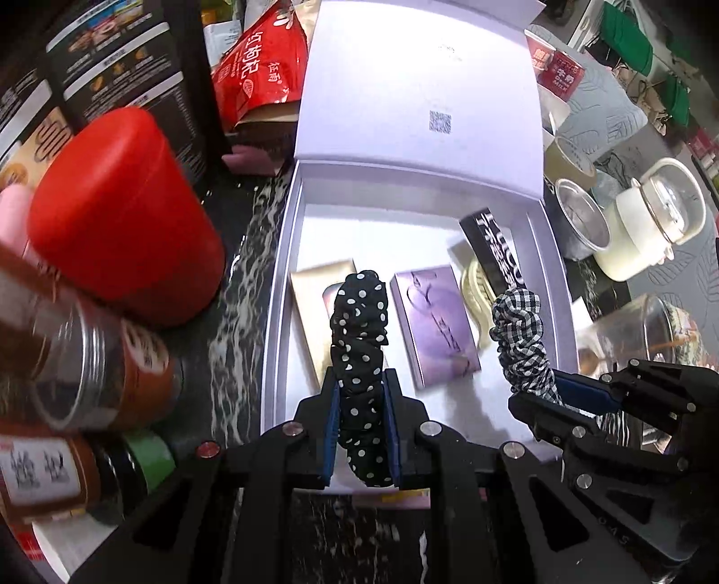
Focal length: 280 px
(1) How far is point [329, 406] from where the picture was taken? Give it in cm.
Solution: 9.6
(2) how far away is point [473, 153] from the camera in this shot
Give it in cm.
Solution: 19.1
(3) Please report the distance between the lens and point [548, 157]. Give it in cm.
Solution: 28.3
(4) which one is more distant point [142, 337] or point [170, 188]
Solution: point [142, 337]
(5) What's the range from the camera to point [181, 373]? Give it in cm.
Solution: 18.4
